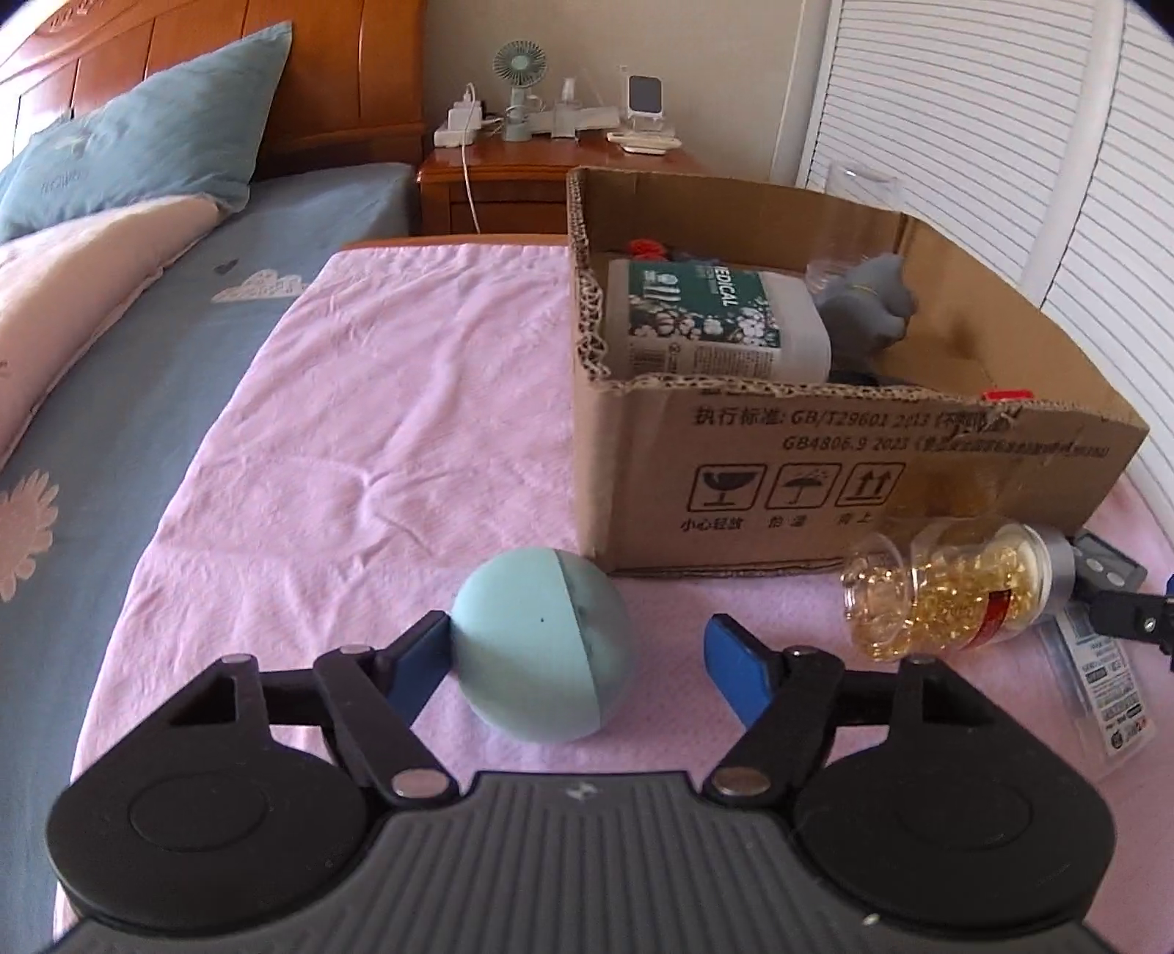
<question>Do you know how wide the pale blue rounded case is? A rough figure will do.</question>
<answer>4cm.</answer>
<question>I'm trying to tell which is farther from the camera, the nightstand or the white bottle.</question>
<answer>The nightstand.</answer>
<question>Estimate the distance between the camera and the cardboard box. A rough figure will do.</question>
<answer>14cm.</answer>
